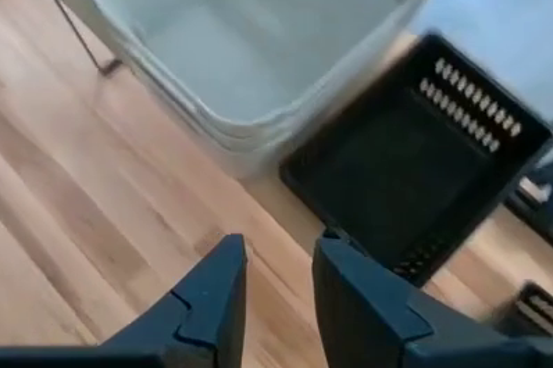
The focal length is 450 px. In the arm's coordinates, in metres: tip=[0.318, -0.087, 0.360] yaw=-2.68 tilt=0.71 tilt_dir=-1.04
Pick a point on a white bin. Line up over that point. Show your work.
White bin: at (253, 9)
Going straight down, the gripper lands at: (269, 317)
Offset right in the image ≈ -0.010 m
Offset up in the image ≈ 0.220 m
Image right, in the arm's axes = (cos(yaw), sin(yaw)) = (cos(-2.68), sin(-2.68)) = (-0.895, -0.445)
Image up, in the arm's axes = (-sin(yaw), cos(yaw)) = (0.445, -0.895)
Move = offset right · image right + offset up · image up = -0.010 · (-0.895, -0.445) + 0.220 · (0.445, -0.895) = (0.107, -0.192) m
New position = tip + move = (0.318, -0.087) + (0.107, -0.192) = (0.425, -0.279) m
Distance to move = √(0.107² + (-0.192)²) = 0.220 m
Already lined up (within 0.02 m)? 0.220 ≥ 0.02, so no
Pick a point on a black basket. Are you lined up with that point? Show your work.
Black basket: at (405, 172)
Going straight down, the gripper lands at: (269, 317)
Offset right in the image ≈ 0.102 m
Offset up in the image ≈ 0.098 m
Image right, in the arm's axes = (cos(yaw), sin(yaw)) = (cos(-2.68), sin(-2.68)) = (-0.895, -0.445)
Image up, in the arm's axes = (-sin(yaw), cos(yaw)) = (0.445, -0.895)
Move = offset right · image right + offset up · image up = 0.102 · (-0.895, -0.445) + 0.098 · (0.445, -0.895) = (-0.048, -0.133) m
New position = tip + move = (0.318, -0.087) + (-0.048, -0.133) = (0.270, -0.220) m
Distance to move = √((-0.048)² + (-0.133)²) = 0.141 m
Lined up (within 0.02 m)? 0.141 ≥ 0.02, so no
